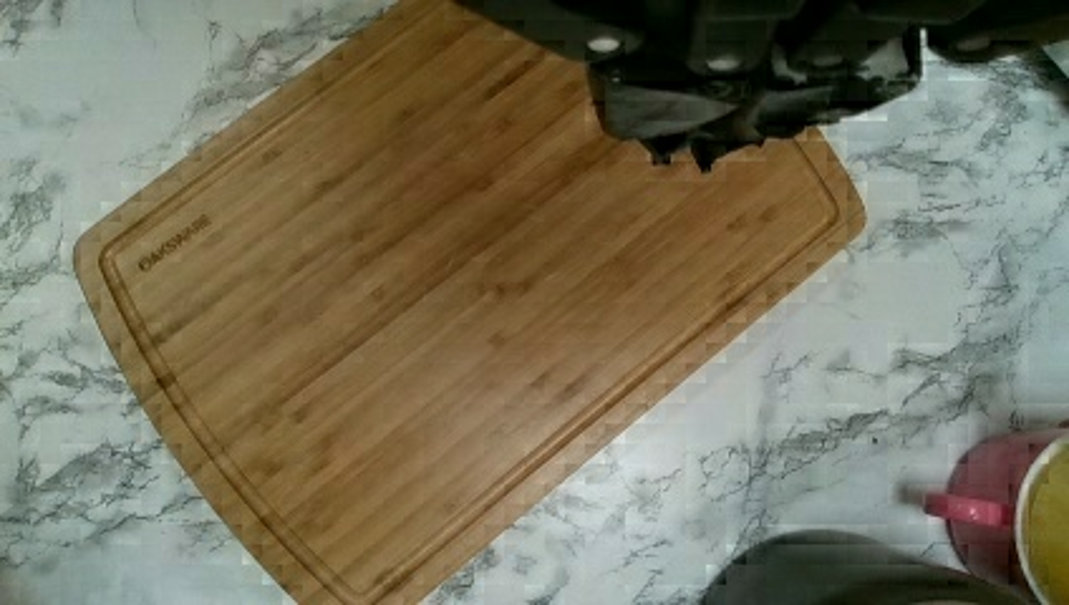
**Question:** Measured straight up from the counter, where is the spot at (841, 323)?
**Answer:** 0.0 centimetres

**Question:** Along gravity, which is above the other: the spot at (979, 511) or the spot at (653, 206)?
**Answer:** The spot at (979, 511)

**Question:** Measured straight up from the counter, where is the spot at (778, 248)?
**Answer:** 1.5 centimetres

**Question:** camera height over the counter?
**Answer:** 47.1 centimetres

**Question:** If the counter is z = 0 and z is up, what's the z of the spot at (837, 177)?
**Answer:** 1.8 centimetres

